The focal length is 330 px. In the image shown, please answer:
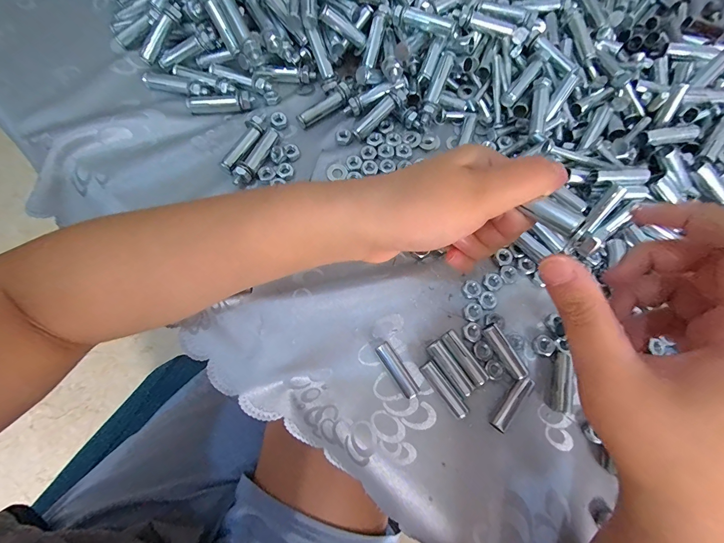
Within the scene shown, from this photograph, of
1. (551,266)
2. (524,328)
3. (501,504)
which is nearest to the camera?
(551,266)

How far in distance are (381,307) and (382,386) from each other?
5.4 centimetres

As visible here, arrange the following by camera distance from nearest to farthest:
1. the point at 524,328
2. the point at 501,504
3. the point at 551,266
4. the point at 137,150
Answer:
the point at 551,266 < the point at 501,504 < the point at 524,328 < the point at 137,150

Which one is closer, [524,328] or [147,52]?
[524,328]

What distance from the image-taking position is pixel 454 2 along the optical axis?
0.864 ft

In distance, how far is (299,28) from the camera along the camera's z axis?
26.3 centimetres

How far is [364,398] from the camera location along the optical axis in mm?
220

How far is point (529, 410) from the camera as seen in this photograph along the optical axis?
0.22 metres

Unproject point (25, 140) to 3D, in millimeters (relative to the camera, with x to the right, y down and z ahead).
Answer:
(-266, -104, 261)

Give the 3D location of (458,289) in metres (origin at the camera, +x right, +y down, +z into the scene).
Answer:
(0.071, 0.013, 0.243)

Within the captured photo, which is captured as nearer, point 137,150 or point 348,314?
point 348,314

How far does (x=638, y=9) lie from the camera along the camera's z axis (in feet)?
1.07

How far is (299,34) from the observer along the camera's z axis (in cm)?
26.9

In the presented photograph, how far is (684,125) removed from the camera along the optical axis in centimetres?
25.0

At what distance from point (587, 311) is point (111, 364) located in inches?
44.83

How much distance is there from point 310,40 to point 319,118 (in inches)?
2.38

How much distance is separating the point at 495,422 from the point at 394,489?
0.08 meters

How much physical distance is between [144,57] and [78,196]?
12.7 cm

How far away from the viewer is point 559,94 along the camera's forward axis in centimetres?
26.1

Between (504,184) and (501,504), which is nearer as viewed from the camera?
(504,184)

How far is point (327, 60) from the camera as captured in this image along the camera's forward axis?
0.28 meters

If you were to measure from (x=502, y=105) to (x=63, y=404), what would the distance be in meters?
1.21

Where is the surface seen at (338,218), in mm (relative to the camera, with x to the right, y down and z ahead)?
(-12, -27, 167)
